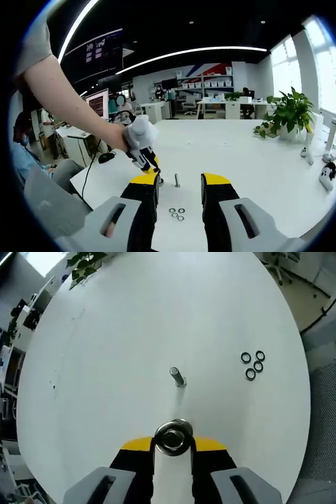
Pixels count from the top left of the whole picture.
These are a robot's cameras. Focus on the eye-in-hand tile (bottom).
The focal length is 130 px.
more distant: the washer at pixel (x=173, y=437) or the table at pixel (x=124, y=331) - The table.
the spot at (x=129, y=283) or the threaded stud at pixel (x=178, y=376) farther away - The spot at (x=129, y=283).
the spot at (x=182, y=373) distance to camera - 0.202 m.
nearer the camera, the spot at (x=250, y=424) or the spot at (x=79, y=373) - The spot at (x=250, y=424).
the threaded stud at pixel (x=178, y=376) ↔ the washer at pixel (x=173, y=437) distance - 0.069 m.
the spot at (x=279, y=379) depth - 0.162 m.
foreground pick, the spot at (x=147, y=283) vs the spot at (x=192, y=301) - The spot at (x=192, y=301).
